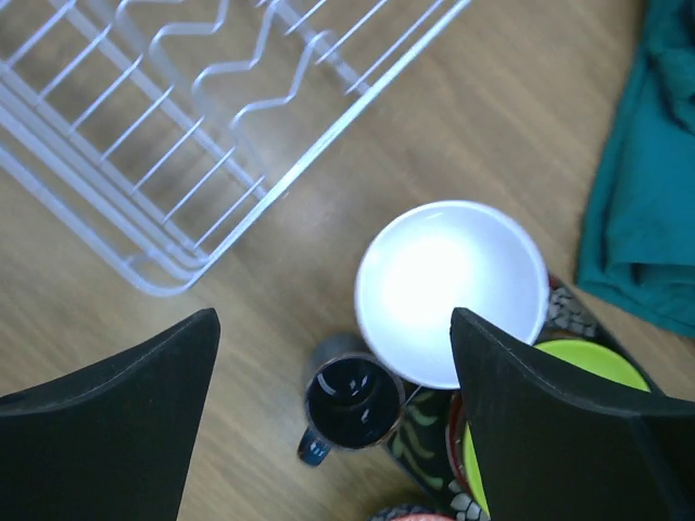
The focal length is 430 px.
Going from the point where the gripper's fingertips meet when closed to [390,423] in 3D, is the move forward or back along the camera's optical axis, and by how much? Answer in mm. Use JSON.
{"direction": "forward", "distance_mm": 125}

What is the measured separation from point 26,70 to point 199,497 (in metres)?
0.355

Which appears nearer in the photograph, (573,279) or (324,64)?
(324,64)

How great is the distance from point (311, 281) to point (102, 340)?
16.7 centimetres

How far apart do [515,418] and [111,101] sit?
356 mm

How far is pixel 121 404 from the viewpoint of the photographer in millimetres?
87

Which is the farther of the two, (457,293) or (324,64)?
(324,64)

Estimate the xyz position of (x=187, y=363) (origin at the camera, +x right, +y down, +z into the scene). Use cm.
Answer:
(-4.7, 2.9, 12.1)

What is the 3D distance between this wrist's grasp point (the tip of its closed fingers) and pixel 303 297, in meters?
0.196

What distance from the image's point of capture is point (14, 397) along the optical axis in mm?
79

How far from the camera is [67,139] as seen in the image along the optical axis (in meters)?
0.320

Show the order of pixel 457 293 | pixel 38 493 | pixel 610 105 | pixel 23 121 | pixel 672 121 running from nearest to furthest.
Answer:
pixel 38 493, pixel 457 293, pixel 23 121, pixel 672 121, pixel 610 105

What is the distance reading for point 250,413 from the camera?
340 millimetres

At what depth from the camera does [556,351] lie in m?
0.308

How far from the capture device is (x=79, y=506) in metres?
0.075

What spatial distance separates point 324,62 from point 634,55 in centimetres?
27.2

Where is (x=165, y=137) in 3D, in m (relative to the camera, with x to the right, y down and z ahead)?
(-0.143, -0.097, 0.328)

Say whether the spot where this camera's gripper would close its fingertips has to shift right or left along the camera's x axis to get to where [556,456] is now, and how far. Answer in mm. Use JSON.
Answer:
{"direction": "right", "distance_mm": 41}

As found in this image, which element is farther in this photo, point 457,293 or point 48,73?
point 48,73

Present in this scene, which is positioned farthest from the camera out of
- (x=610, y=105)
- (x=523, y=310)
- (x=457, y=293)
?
(x=610, y=105)

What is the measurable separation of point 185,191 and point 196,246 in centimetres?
4.4

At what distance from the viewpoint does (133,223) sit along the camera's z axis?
0.327 meters

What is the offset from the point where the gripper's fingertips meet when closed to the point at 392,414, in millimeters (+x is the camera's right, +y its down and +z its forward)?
(33, 79, 128)

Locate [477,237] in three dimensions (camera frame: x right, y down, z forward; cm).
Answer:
(8.2, -1.7, 27.7)

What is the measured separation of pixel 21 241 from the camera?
0.319 metres

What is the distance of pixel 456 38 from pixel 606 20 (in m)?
0.137

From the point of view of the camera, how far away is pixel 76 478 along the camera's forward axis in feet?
0.239
